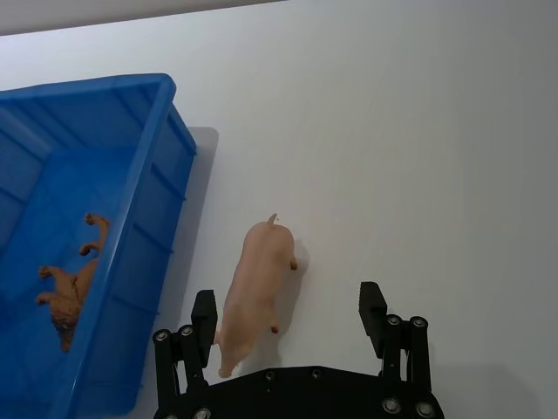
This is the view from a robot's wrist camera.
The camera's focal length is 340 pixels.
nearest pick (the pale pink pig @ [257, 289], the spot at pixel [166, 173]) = the pale pink pig @ [257, 289]
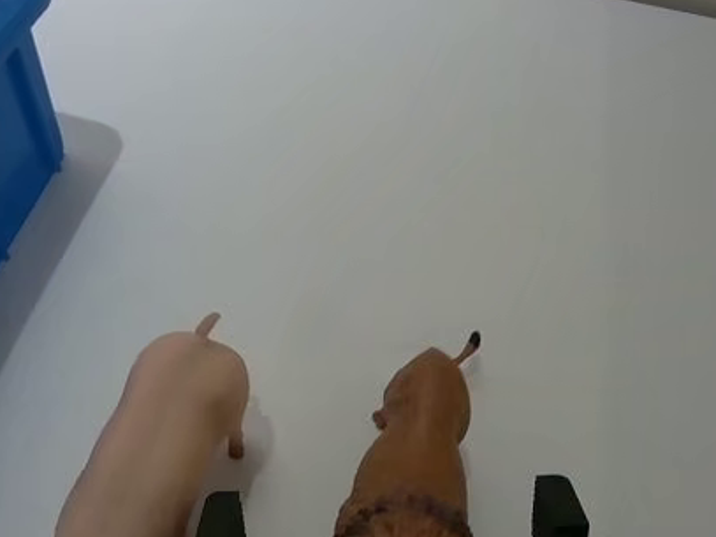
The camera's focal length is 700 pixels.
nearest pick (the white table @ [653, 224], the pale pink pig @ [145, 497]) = the pale pink pig
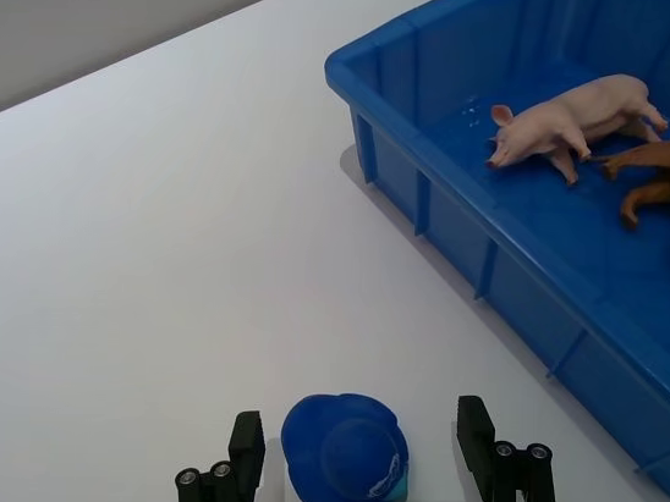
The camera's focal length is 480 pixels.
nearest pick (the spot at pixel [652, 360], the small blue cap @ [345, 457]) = the spot at pixel [652, 360]
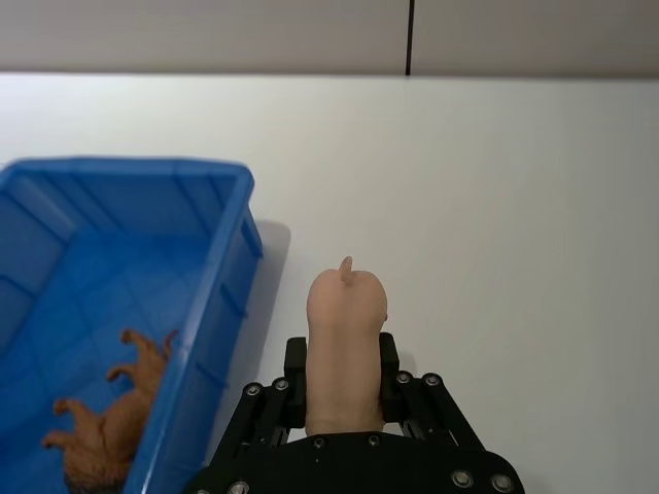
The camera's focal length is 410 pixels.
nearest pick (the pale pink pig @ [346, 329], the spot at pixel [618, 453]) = the pale pink pig @ [346, 329]
